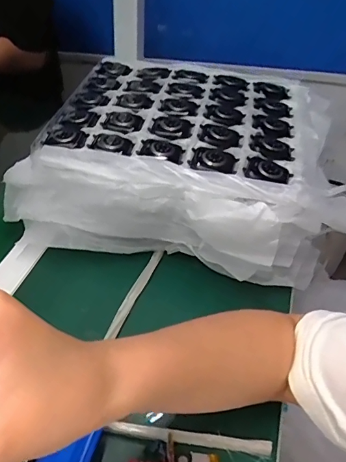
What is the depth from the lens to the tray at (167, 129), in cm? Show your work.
Opposite edges: (44, 132), (295, 174)
Actual size across the view: about 30.7 cm
Size in the image = sqrt((295 - 44)^2 + (174 - 132)^2) = 254 px
Focal length: about 430 px
Distance from the camera = focal length * actual size / size in the image = 430 * 30.7 / 254 = 52.0 cm
